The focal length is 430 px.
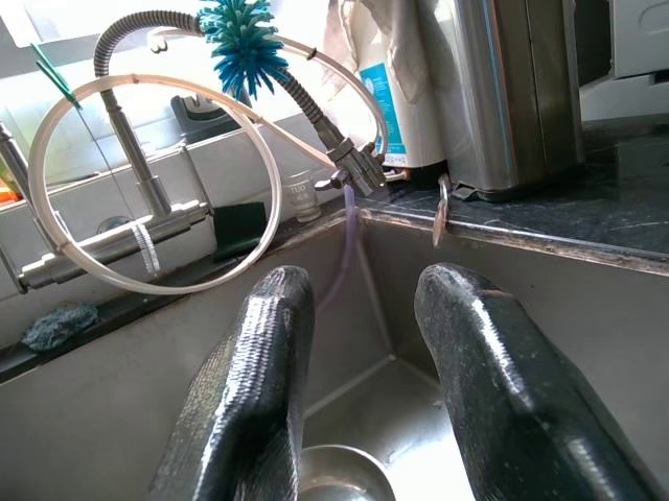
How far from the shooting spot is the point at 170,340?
444mm

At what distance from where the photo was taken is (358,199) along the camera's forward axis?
0.546m

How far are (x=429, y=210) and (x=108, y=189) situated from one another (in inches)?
13.30

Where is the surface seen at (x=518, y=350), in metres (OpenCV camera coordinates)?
(0.027, 0.015, 0.062)

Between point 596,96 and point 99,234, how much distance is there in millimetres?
677

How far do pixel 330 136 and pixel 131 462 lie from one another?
1.310 feet

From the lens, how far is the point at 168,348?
44.4 centimetres

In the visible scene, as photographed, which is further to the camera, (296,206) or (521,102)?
(296,206)

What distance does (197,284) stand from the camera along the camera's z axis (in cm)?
44.3

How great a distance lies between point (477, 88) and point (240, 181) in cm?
28.5

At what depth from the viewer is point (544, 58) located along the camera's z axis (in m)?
0.360

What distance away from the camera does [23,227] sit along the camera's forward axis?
0.394 meters

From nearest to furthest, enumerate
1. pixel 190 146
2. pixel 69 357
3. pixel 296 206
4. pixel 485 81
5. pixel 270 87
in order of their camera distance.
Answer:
pixel 270 87, pixel 485 81, pixel 69 357, pixel 190 146, pixel 296 206

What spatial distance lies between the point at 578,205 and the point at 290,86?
0.254m

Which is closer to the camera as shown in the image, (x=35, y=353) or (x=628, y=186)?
(x=628, y=186)

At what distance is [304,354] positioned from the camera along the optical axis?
0.080 meters

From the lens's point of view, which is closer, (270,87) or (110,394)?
(270,87)

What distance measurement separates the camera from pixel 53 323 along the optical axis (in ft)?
1.307

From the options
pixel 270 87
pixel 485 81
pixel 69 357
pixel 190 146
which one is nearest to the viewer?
pixel 270 87

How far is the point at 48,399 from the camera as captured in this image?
39.6cm

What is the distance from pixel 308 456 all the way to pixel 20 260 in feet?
1.147

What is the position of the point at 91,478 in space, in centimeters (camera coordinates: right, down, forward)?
(-25.5, 23.3, 42.9)

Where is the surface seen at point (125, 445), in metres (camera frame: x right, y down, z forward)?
(-0.225, 0.204, 0.440)
